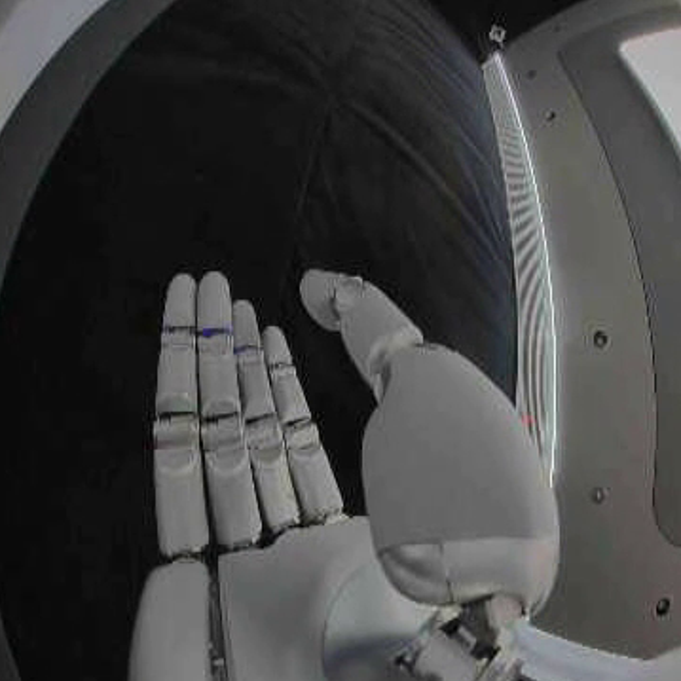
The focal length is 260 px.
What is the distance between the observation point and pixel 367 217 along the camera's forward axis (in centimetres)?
79.5

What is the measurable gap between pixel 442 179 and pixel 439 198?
4.53 inches

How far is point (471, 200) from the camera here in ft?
3.845

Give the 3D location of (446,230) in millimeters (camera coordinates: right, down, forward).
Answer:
(453, -388, 1016)

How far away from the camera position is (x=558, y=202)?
1.139 meters

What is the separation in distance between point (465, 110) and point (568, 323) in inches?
48.44

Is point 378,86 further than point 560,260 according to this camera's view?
No

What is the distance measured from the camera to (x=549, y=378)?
1109 millimetres

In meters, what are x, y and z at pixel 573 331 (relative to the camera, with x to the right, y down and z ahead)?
(1.262, -0.075, 1.038)

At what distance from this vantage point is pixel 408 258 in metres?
0.878

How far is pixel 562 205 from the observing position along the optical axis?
1.113 meters

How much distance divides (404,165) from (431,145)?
27.6 cm

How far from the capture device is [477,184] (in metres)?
1.234

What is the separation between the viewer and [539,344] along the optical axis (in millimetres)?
1174

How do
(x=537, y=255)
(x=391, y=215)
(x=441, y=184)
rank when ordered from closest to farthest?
(x=391, y=215) → (x=441, y=184) → (x=537, y=255)

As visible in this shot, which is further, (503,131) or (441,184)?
(503,131)

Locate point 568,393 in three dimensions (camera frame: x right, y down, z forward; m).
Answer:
(1.213, 0.197, 1.019)

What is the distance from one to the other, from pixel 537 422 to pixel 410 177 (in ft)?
3.901

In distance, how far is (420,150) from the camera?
0.986m

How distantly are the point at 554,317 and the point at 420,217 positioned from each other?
0.956m

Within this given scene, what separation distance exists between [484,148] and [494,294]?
0.886m

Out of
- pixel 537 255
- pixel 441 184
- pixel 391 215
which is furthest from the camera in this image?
pixel 537 255

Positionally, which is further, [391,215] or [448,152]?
[448,152]
